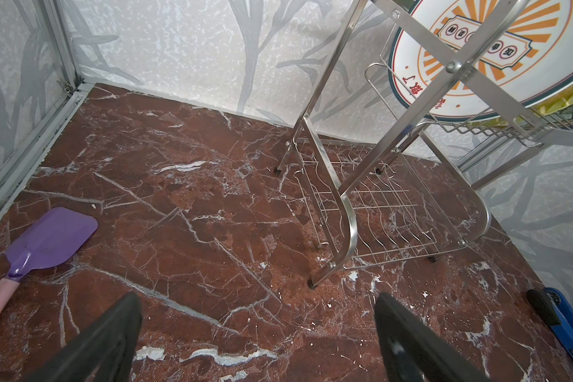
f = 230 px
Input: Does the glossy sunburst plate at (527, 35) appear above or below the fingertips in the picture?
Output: Above
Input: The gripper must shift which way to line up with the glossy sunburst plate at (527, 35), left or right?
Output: Right
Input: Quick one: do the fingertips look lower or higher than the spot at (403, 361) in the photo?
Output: Higher
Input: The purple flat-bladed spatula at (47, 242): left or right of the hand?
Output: Left
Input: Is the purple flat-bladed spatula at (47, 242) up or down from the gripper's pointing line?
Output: Down
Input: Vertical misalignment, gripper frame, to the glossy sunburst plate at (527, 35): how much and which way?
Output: Up by 101 millimetres
